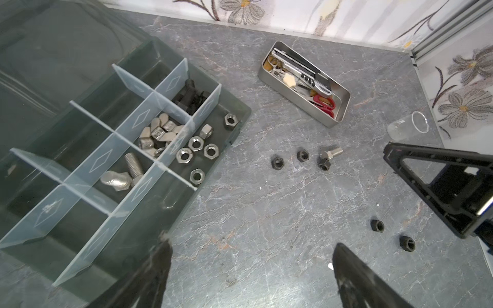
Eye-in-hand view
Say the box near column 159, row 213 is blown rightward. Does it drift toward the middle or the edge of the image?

The middle

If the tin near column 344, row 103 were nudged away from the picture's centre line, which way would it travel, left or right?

Right

